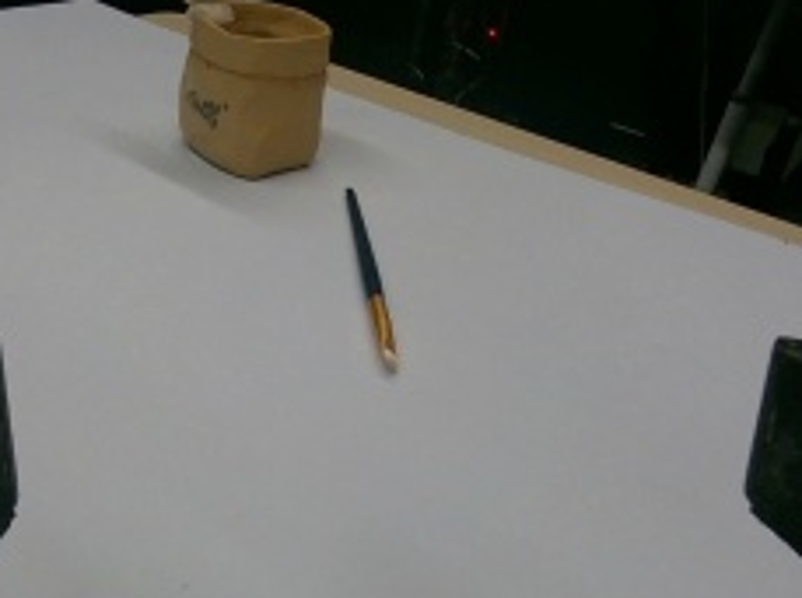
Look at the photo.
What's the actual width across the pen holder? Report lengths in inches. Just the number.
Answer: 2.9
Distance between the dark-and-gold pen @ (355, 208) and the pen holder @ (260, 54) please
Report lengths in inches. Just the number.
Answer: 3.5
